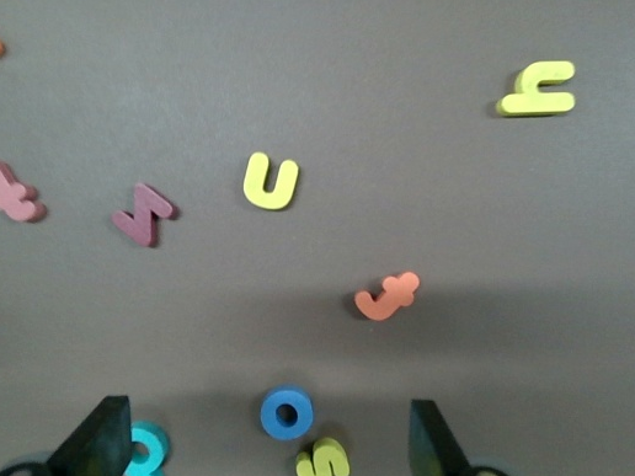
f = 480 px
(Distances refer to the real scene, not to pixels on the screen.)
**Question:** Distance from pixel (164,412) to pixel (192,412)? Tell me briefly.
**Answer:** Straight-line distance, pixel (192,412) to pixel (164,412): 0.6 inches.

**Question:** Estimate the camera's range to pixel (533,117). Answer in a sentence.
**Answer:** Seen from the camera, pixel (533,117) lies at a depth of 9.1 inches.

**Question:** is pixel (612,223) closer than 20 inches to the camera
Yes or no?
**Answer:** yes

